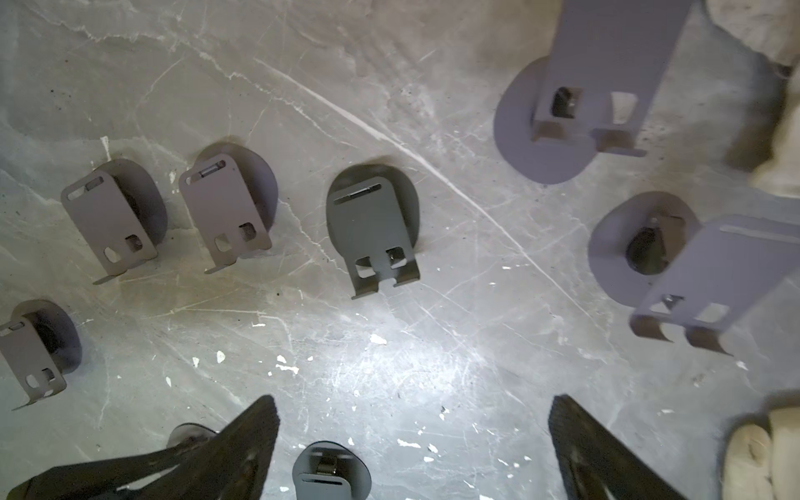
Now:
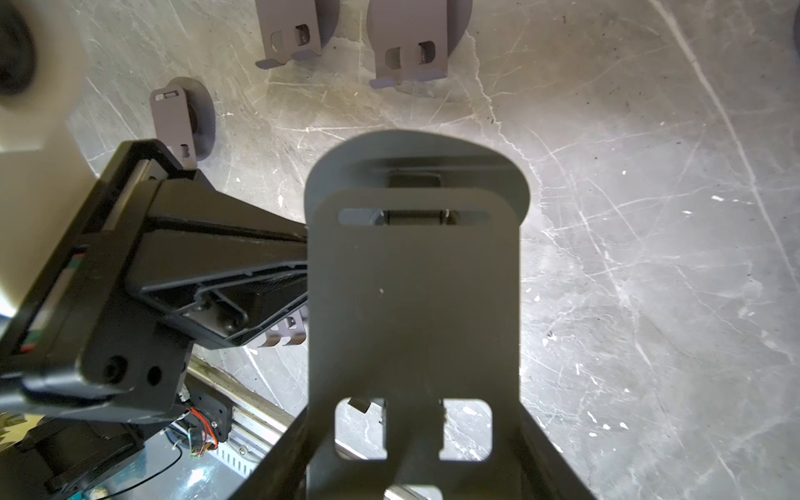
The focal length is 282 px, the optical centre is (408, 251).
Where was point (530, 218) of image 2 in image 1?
[388, 324]
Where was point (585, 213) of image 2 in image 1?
[425, 307]
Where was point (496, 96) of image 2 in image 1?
[323, 241]
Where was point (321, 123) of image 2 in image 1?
[182, 302]
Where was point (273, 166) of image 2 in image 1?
[150, 353]
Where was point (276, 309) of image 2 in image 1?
moved
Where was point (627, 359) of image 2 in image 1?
[505, 406]
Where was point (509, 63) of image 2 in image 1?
[322, 214]
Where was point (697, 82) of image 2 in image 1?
[456, 194]
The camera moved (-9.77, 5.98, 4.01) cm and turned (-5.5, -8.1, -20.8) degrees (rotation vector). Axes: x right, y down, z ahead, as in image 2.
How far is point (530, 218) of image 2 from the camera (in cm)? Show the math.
Same point in image 1: (388, 324)
Lens distortion: small
Corrected for the turn = (388, 324) rotated by (5.5, 8.1, 20.8) degrees = (408, 292)
Disparity in x = 408 − 530 = -122 px
Pixels from centre = 408 − 408 = 0 px
Depth = (focal length × move right − pixels from centre × move ahead) / disparity = (282 × (-9.77) − 0 × 4.01) / (-122) = (-2755.14 − 0) / (-122) = -2755.14 / (-122) = 22.6 cm
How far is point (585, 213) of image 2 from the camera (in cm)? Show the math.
Same point in image 1: (425, 307)
Lens distortion: small
Corrected for the turn = (425, 307) rotated by (5.5, 8.1, 20.8) degrees = (448, 290)
Disparity in x = 448 − 585 = -137 px
Pixels from centre = 448 − 408 = 40 px
Depth = (focal length × move right − pixels from centre × move ahead) / disparity = (282 × (-9.77) − 40 × 4.01) / (-137) = (-2755.14 − 160.4) / (-137) = -2915.54 / (-137) = 21.3 cm
